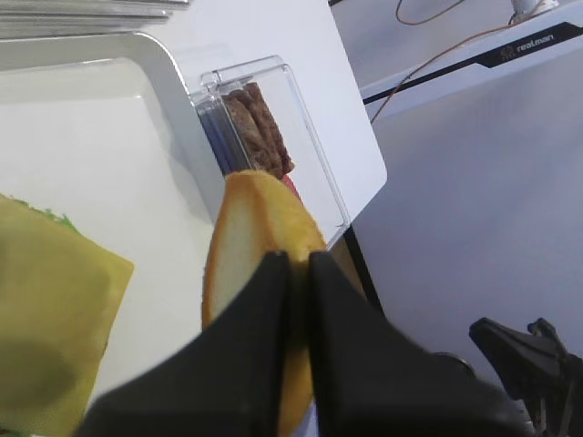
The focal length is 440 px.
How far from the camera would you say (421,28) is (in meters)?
1.415

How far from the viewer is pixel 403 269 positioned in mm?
2109

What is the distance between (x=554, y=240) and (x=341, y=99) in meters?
1.472

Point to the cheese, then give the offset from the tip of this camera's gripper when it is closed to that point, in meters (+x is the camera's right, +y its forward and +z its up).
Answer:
(46, 309), offset (-0.117, 0.091, -0.025)

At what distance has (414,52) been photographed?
1.446 m

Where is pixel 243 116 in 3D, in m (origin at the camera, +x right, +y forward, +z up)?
(-0.038, 0.348, 0.064)

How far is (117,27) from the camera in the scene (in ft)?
1.053

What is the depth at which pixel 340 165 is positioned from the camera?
625 mm

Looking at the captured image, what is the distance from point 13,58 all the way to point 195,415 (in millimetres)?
288

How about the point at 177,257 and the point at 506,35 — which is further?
the point at 506,35

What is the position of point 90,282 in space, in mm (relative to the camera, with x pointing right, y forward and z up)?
(-105, 234, -44)

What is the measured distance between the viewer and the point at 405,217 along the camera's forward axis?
79.59 inches

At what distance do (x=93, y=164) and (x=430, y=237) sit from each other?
6.116ft

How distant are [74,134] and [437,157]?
1.748m

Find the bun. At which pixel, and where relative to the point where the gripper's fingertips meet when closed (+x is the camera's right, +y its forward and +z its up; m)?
(244,228), offset (-0.016, 0.019, 0.018)

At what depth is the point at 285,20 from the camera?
58.5 centimetres

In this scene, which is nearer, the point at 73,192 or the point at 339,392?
the point at 339,392

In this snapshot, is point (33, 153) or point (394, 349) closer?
point (394, 349)

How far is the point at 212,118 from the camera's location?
0.370 metres
